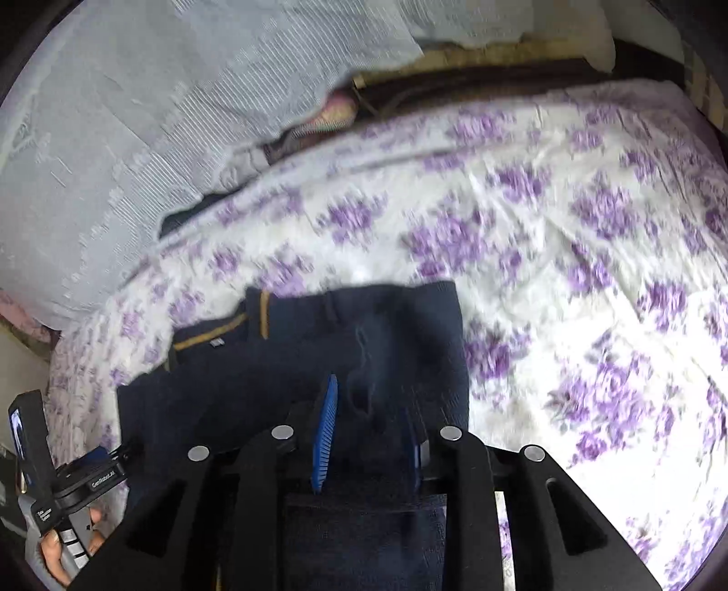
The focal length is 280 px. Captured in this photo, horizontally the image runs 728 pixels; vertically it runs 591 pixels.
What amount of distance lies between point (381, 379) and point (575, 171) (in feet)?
0.825

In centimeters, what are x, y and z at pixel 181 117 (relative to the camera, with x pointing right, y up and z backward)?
(-30.6, 31.7, -30.3)

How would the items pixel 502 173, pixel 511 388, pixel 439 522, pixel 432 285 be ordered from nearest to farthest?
pixel 439 522 < pixel 511 388 < pixel 432 285 < pixel 502 173

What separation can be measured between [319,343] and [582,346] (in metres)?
0.167

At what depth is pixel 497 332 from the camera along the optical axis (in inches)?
6.15

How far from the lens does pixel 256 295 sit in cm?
23.2

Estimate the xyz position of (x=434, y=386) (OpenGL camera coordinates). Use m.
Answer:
(0.036, -0.041, -0.142)

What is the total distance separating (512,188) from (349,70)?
0.282 meters

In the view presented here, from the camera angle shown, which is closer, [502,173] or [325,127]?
[502,173]

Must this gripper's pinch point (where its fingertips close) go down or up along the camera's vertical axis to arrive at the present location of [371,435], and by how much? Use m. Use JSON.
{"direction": "down", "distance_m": 0.032}

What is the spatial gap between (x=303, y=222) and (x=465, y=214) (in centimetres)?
15.2

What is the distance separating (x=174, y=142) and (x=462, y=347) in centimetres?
53.5

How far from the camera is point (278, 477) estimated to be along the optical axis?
0.061 meters

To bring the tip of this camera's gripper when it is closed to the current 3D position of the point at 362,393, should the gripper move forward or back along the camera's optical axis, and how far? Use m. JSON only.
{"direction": "forward", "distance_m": 0.026}

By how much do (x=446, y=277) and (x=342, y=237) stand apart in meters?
0.104

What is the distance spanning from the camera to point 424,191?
0.729 ft

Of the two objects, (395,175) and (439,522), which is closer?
(439,522)

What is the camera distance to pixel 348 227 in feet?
0.799

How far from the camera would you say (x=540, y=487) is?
0.169 ft

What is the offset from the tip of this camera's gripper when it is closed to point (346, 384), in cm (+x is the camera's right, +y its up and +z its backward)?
(-1.2, -0.8, -2.9)

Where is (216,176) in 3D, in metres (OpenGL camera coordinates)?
(-0.264, 0.234, -0.402)

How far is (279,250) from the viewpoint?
266mm

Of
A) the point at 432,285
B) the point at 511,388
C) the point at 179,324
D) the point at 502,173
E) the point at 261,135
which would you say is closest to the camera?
the point at 511,388

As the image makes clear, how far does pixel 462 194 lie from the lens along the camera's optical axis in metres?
0.210

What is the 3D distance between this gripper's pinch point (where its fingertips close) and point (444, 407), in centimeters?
4.2

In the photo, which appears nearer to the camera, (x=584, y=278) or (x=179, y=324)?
(x=584, y=278)

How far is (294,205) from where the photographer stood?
270 mm
